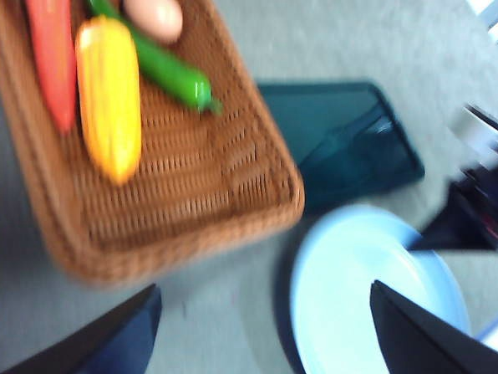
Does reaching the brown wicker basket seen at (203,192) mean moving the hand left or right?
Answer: left
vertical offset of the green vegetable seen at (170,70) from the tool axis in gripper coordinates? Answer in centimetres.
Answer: 6.1 up
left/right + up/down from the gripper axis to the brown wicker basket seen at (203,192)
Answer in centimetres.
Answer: 5.9 left and 4.2 down
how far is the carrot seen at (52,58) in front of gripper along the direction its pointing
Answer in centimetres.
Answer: 20.5
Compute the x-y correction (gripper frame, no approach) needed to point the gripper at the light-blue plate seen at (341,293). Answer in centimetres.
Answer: 7.3 right and 14.7 down
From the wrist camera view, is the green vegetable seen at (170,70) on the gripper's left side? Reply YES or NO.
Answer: YES
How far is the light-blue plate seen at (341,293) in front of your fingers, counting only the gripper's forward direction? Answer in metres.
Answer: 0.217
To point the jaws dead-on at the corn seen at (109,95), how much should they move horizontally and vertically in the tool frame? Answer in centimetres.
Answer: 11.9 left and 4.5 up
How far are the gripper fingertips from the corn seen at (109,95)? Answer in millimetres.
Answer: 227
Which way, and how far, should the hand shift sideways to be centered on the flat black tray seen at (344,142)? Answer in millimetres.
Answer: 97 right
